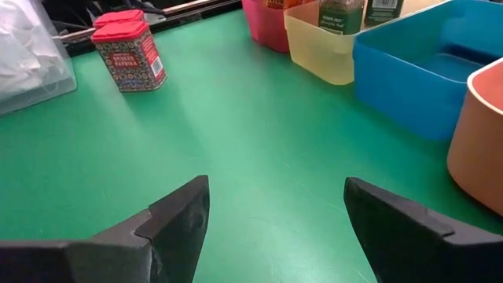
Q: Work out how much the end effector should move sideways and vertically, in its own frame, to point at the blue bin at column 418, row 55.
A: Right by 20 centimeters; up by 5 centimeters
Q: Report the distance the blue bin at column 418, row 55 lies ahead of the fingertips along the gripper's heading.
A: 26 centimeters
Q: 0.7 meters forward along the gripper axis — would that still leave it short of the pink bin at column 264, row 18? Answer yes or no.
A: No
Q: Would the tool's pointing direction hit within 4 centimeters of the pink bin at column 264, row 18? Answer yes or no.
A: No
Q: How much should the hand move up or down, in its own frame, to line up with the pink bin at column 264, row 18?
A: Up by 10 centimeters
